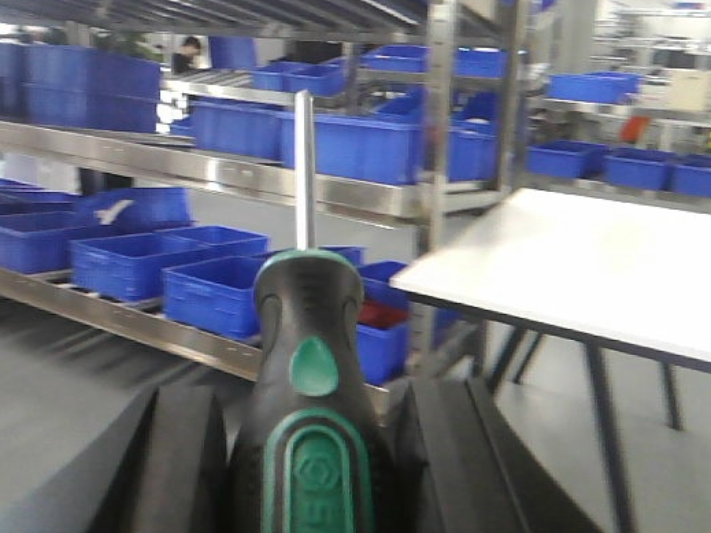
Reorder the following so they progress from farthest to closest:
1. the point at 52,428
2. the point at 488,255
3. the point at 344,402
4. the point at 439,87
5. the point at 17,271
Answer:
the point at 17,271 > the point at 52,428 > the point at 488,255 > the point at 439,87 > the point at 344,402

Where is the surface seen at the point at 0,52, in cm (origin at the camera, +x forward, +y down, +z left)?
(264.7, -86.2, 142.8)

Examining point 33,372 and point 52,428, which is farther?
point 33,372

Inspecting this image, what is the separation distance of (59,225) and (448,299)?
6.388ft

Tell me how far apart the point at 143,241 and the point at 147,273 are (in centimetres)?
41.1

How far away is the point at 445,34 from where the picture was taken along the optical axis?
1500 millimetres

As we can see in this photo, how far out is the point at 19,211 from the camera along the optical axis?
289.6 cm

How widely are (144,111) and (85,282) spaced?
0.844 m

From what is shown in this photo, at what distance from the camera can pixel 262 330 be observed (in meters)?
0.157

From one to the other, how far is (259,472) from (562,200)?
229.0 centimetres

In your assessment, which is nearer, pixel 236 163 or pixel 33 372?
pixel 236 163

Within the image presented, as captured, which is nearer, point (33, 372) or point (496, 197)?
point (496, 197)

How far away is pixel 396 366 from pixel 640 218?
899 mm

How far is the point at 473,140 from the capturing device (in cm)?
200.4

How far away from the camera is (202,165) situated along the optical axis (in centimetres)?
178.7

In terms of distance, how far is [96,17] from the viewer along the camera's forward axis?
260.1 centimetres

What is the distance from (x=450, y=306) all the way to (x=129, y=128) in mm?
1780

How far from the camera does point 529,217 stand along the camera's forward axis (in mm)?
2056

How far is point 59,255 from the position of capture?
94.93 inches

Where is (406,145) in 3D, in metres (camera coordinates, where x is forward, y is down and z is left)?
(1.580, -0.281, -0.118)

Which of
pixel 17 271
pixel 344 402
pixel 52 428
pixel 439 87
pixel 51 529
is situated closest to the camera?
pixel 51 529

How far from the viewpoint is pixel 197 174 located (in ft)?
5.897

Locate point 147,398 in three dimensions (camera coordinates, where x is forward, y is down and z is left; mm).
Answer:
(101, 20, 31)
